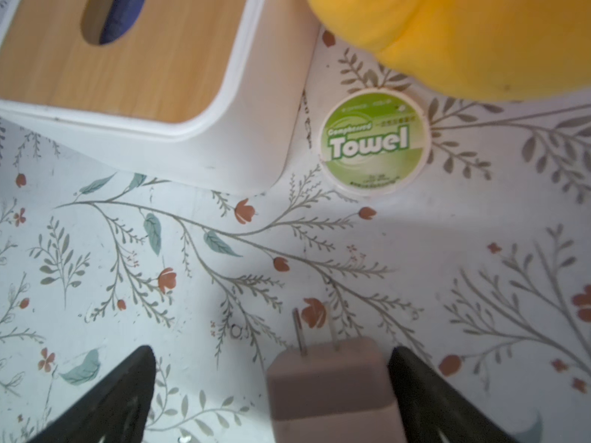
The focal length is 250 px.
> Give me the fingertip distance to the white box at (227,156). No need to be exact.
7 centimeters
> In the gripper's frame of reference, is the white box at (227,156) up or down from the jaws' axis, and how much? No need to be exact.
up by 7 centimeters
